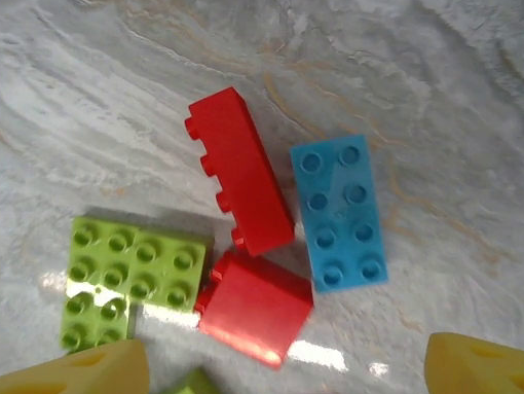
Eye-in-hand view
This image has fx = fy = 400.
Would pushing the light blue brick @ column 340, row 211 to the right, as seen from the camera, move it toward the long red brick @ column 238, row 169?
No.
If the image's left-right axis were kept as is, which side of the light blue brick @ column 340, row 211 would the long red brick @ column 238, row 169 be on: left or right?
Left.
